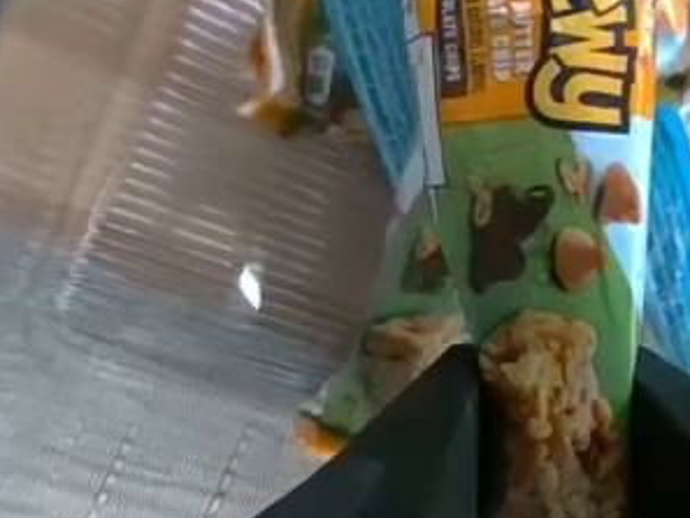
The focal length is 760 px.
more distant: the wrapper @ x=547, y=403 or the point at x=22, y=437 - the point at x=22, y=437
the green-and-tan granola bar @ x=547, y=101 distance from lens - 84 mm
the point at x=45, y=63 distance from viewpoint - 154 mm
